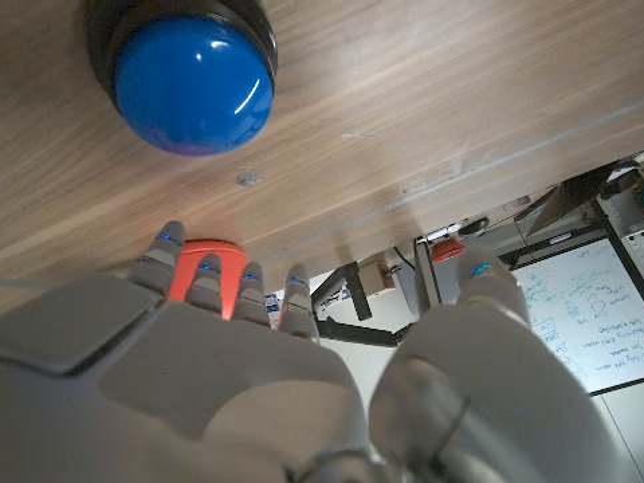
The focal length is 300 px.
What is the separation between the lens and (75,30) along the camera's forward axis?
12.8cm

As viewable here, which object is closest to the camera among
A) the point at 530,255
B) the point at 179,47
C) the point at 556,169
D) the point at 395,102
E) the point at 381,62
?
the point at 179,47

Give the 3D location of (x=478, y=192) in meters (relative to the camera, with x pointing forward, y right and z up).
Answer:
(0.516, 0.266, 0.077)

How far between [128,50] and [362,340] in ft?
2.893

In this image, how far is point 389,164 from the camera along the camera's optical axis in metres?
0.327

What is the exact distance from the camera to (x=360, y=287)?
72.1 cm

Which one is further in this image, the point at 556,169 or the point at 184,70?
the point at 556,169

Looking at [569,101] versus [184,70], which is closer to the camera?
[184,70]

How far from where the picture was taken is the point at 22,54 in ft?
0.422

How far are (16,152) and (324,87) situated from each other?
0.187m

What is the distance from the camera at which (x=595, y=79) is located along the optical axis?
12.10 inches

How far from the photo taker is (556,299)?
1754mm

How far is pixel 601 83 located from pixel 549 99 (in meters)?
0.059

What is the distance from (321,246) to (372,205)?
0.129 meters

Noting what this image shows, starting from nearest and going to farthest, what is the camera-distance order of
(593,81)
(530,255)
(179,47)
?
(179,47) < (593,81) < (530,255)

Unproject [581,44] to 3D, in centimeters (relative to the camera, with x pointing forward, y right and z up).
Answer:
(25.1, 21.1, 14.8)

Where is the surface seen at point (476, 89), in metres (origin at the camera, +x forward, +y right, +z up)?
(0.258, 0.131, 0.119)

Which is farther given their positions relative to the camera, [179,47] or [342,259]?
[342,259]

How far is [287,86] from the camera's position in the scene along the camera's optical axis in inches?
7.51

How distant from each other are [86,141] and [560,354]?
2.242 metres

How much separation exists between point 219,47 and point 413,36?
12.7cm

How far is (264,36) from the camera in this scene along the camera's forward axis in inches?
5.67

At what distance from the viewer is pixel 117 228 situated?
0.878 ft
